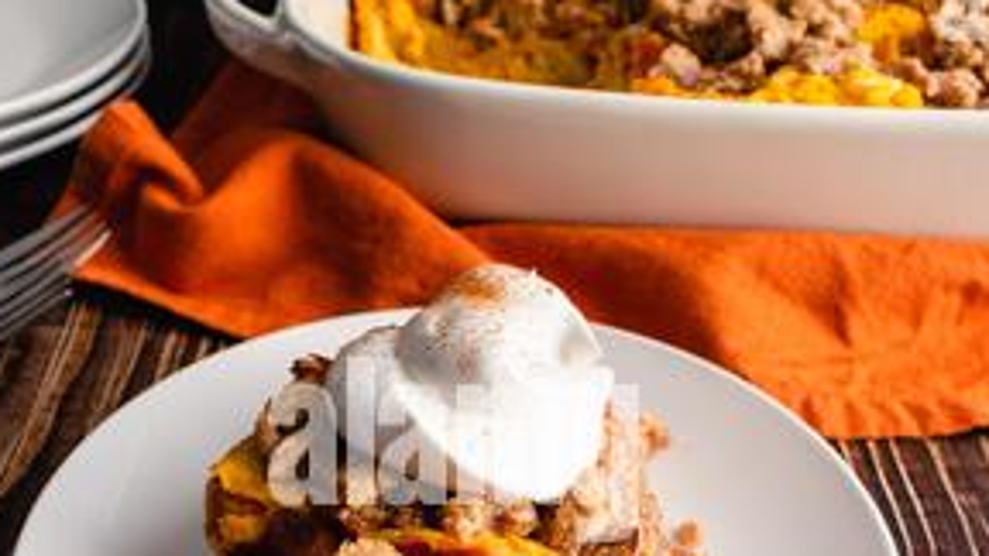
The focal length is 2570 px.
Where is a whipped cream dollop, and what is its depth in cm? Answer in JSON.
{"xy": [479, 389], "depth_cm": 53.7}
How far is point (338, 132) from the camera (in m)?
0.738
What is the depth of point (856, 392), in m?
0.678
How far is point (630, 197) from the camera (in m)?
0.692
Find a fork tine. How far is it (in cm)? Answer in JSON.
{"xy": [22, 248], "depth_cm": 71.9}
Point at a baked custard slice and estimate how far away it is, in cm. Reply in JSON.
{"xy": [448, 530], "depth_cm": 53.2}
